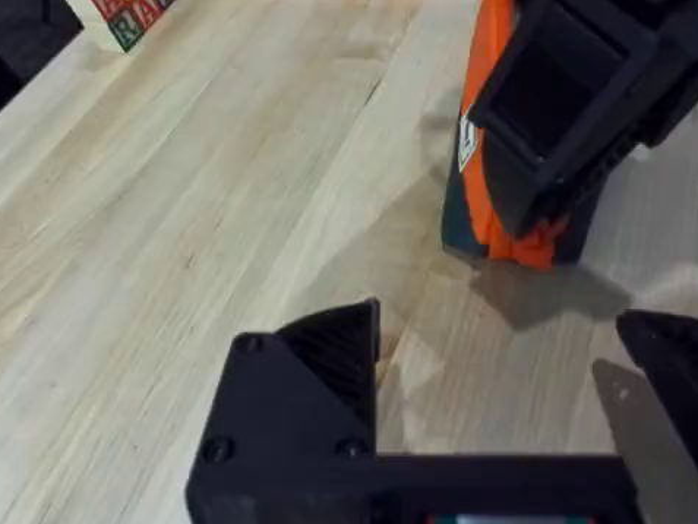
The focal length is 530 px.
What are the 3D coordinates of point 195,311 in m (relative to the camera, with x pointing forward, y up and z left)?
(0.319, -0.029, 0.090)

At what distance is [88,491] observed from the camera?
10.77 inches

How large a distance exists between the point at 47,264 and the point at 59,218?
39 millimetres

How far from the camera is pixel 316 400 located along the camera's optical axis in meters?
0.138

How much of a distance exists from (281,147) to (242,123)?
0.045 m

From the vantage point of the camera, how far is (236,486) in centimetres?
11.8

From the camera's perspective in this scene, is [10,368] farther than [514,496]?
Yes

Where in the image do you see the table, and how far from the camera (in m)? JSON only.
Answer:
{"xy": [183, 218], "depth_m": 0.363}

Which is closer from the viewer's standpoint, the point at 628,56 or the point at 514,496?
the point at 514,496

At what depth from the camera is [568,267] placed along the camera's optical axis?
27.9 centimetres

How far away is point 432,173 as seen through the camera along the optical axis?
0.336m

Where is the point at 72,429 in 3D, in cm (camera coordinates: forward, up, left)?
(29.5, -9.0, 14.8)

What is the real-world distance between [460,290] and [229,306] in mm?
133

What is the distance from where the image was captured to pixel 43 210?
39.9cm

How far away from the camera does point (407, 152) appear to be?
0.351 meters

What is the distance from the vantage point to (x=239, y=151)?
387 mm

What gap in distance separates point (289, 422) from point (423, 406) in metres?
0.138

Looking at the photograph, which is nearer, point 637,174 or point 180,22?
point 637,174
